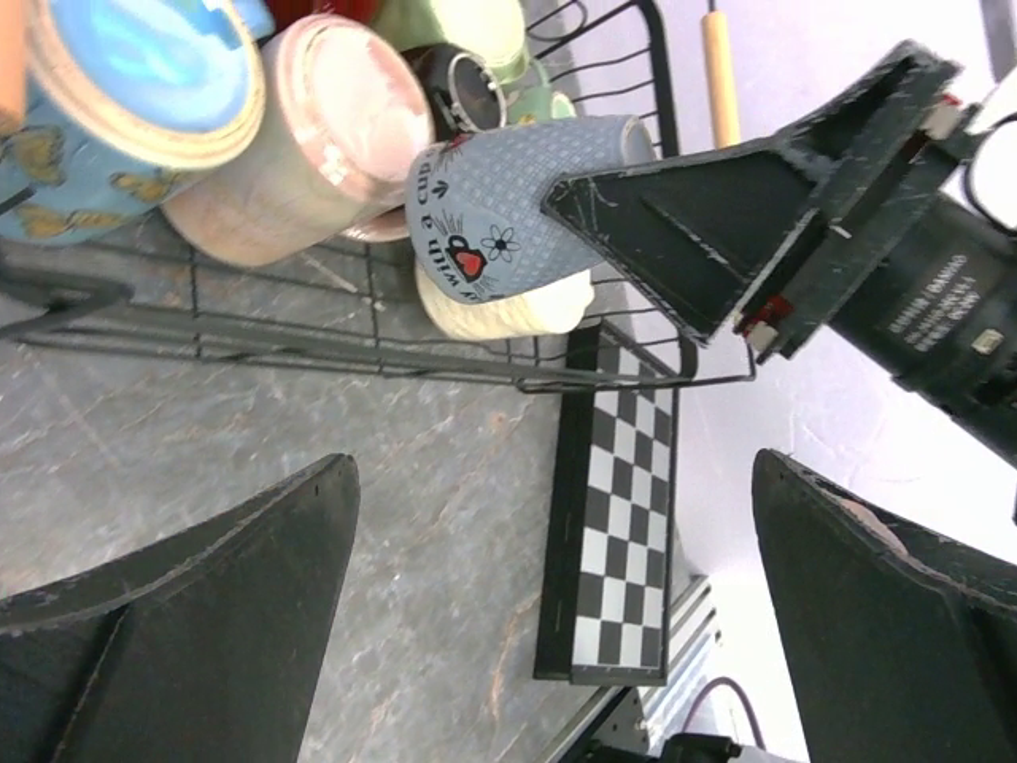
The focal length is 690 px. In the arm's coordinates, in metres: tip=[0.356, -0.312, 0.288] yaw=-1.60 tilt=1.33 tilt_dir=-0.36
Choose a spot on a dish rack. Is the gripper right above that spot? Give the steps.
Dish rack: at (313, 302)
Where the gripper would land: (64, 530)
Offset right in the picture ≈ 0.108 m
Offset up in the picture ≈ 0.145 m
Picture right, in the arm's axes = (cos(yaw), sin(yaw)) = (cos(-1.60), sin(-1.60)) = (-0.029, -1.000)
Picture up, in the arm's axes = (-sin(yaw), cos(yaw)) = (1.000, -0.029)
Move = offset right × picture right + offset up × picture up = 0.108 × (-0.029, -1.000) + 0.145 × (1.000, -0.029) = (0.142, -0.112) m
Target = tip + move = (0.356, -0.312) + (0.142, -0.112) = (0.498, -0.424) m
Distance to move = √(0.142² + (-0.112)²) = 0.181 m
Lined up (within 0.02 m)? 0.181 ≥ 0.02, so no
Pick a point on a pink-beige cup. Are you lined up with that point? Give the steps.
Pink-beige cup: at (313, 182)
Where the gripper would land: (64, 530)
Offset right in the picture ≈ 0.023 m
Offset up in the picture ≈ 0.139 m
Picture right, in the arm's axes = (cos(yaw), sin(yaw)) = (cos(-1.60), sin(-1.60)) = (-0.029, -1.000)
Picture up, in the arm's axes = (-sin(yaw), cos(yaw)) = (1.000, -0.029)
Move = offset right × picture right + offset up × picture up = 0.023 × (-0.029, -1.000) + 0.139 × (1.000, -0.029) = (0.138, -0.027) m
Target = tip + move = (0.356, -0.312) + (0.138, -0.027) = (0.494, -0.339) m
Distance to move = √(0.138² + (-0.027)²) = 0.141 m
Lined up (within 0.02 m)? 0.141 ≥ 0.02, so no
